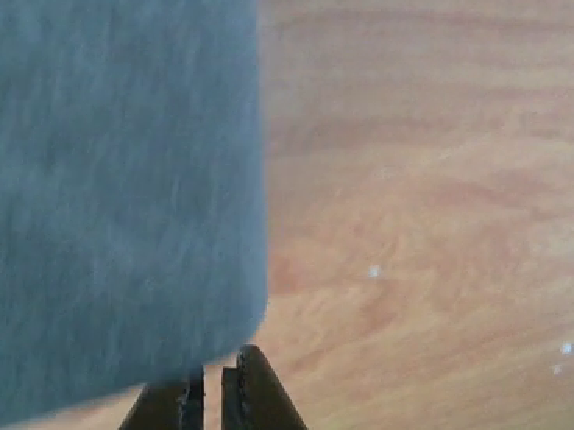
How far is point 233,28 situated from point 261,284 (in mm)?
52

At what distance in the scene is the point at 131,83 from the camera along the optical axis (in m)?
0.076

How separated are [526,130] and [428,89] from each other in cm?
2.6

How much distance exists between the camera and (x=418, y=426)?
0.592ft

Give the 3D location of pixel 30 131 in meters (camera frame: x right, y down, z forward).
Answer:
(-0.033, -0.011, 0.074)

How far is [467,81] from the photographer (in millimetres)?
102

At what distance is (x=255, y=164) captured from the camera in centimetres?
9.5

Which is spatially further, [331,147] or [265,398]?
[331,147]

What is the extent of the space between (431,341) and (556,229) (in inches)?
1.50

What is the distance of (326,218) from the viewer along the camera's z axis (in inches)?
4.41

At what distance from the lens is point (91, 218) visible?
85 millimetres

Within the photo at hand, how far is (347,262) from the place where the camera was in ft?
0.400

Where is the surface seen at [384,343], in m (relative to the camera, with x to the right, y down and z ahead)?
(0.022, 0.029, 0.146)

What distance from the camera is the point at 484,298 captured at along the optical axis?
0.148 metres

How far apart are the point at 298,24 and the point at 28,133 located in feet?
0.129

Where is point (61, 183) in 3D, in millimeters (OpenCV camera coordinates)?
(-31, -4, 80)

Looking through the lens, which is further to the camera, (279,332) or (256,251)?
(279,332)

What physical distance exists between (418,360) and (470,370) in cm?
2.1

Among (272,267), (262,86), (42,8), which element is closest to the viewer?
(42,8)

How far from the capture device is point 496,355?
0.169m

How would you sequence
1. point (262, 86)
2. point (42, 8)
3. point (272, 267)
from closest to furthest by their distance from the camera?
point (42, 8)
point (262, 86)
point (272, 267)

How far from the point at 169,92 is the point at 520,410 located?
0.163 meters

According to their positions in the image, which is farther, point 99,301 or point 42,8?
point 99,301
